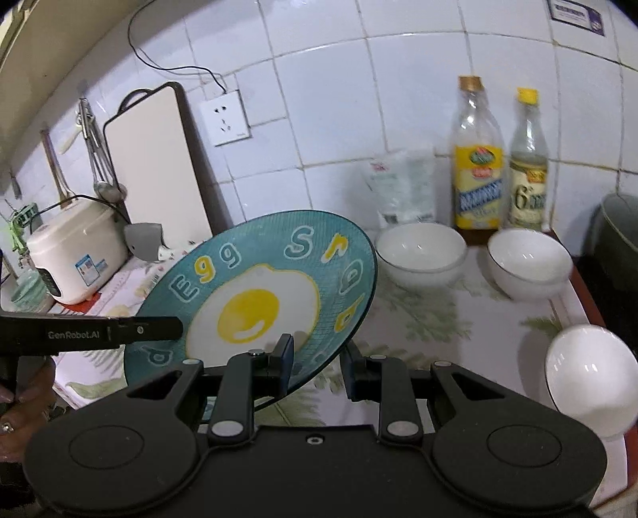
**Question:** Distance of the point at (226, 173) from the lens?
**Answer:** 55.5 cm

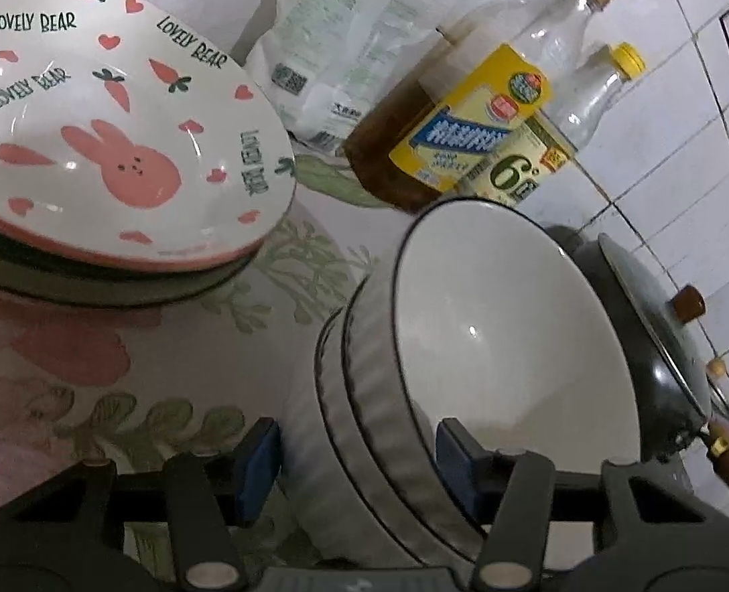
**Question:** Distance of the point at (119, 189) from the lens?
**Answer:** 17.7 cm

